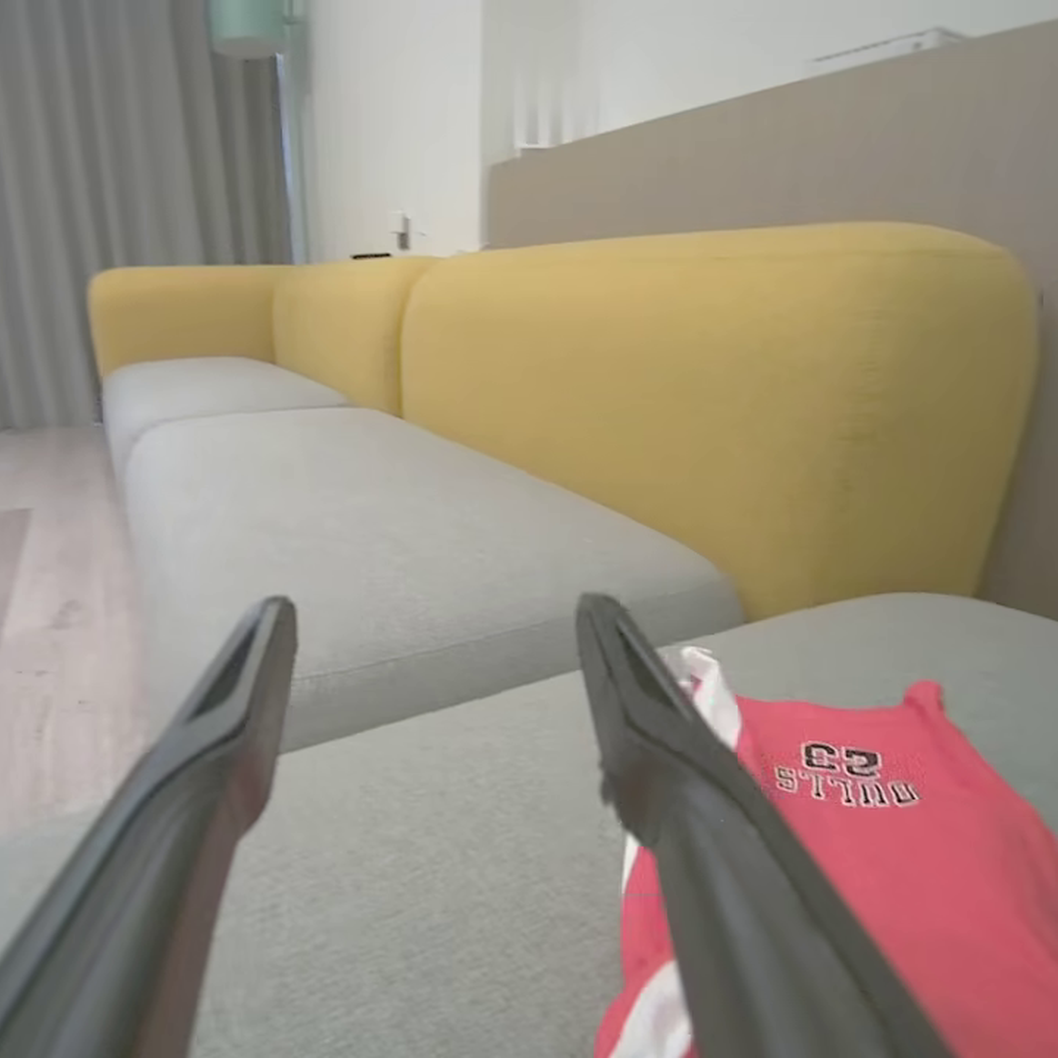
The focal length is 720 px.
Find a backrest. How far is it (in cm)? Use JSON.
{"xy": [761, 384], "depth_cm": 74.4}
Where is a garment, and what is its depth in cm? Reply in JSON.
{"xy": [932, 847], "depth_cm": 28.0}
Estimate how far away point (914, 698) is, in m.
0.372
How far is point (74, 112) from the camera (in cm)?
288.6
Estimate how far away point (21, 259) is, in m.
2.971
